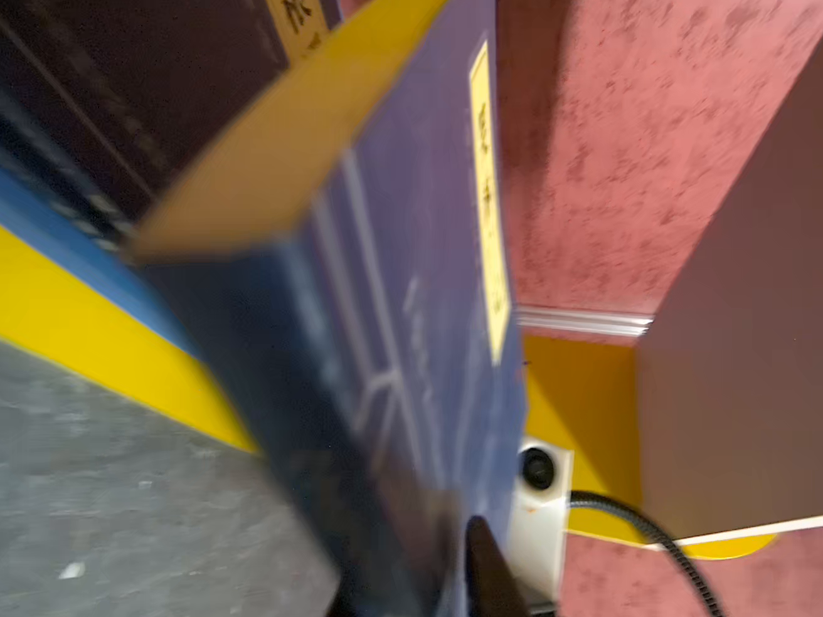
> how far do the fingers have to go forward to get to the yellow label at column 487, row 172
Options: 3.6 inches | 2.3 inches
2.3 inches
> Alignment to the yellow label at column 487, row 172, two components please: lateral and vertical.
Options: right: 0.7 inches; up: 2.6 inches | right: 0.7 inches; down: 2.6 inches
right: 0.7 inches; up: 2.6 inches
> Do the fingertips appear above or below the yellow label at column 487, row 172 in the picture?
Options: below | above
below
